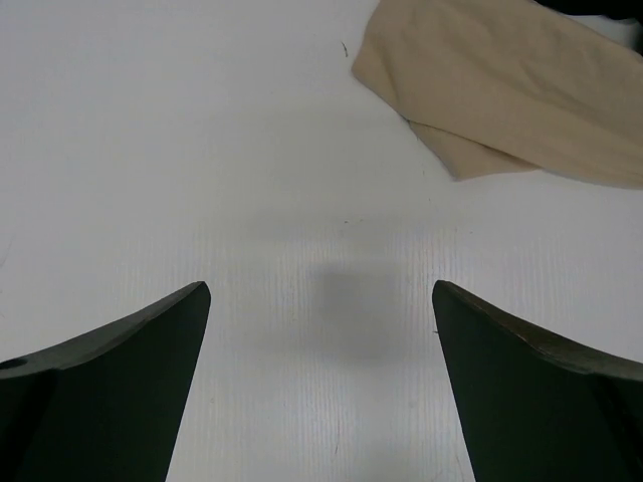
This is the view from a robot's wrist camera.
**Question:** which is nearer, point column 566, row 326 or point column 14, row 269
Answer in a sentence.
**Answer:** The closer one is point column 566, row 326.

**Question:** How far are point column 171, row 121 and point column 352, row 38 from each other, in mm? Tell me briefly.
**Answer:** Roughly 170 millimeters.

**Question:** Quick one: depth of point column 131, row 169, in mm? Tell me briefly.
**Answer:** Roughly 339 millimeters from the viewpoint.

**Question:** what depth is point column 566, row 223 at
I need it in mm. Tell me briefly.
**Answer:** Close to 301 millimeters.

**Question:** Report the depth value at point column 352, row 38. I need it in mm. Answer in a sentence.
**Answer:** It's about 328 millimeters away.

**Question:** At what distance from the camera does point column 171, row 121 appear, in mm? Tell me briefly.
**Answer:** About 338 millimeters from the camera.

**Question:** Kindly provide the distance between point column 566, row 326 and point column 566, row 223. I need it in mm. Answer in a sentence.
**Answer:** They're about 79 millimeters apart.

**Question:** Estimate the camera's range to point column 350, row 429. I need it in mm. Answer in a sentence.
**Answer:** The camera is 306 millimeters from point column 350, row 429.

